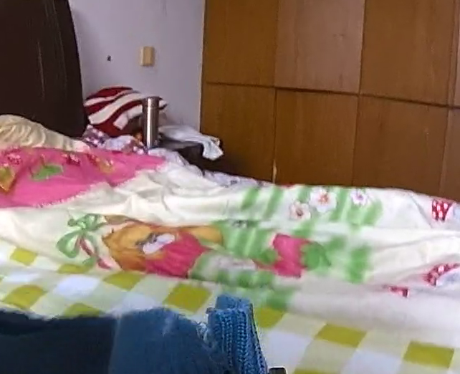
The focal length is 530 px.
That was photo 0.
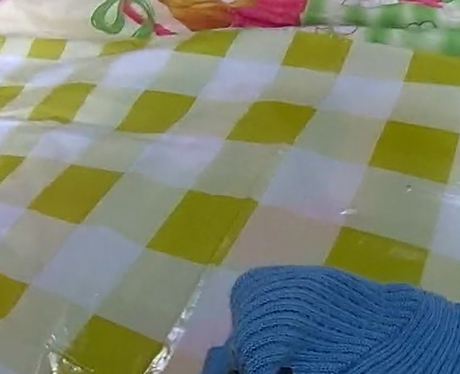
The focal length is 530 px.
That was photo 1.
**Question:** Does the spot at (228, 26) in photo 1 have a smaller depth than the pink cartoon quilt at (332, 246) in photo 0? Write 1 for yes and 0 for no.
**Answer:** 1

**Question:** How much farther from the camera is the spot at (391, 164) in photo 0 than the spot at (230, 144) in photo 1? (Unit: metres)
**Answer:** 1.95m

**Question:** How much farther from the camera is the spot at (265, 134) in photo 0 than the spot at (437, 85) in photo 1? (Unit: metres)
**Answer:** 2.23m

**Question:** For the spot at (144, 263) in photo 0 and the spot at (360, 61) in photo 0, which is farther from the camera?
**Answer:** the spot at (360, 61) in photo 0

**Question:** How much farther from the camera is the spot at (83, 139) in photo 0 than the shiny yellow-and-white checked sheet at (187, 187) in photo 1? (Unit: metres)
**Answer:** 1.49m

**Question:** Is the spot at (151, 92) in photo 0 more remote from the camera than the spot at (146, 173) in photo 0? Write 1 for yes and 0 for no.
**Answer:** 1

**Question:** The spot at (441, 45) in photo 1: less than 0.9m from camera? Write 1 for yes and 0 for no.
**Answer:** 1

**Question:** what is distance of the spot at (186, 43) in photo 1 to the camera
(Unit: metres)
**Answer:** about 0.53m

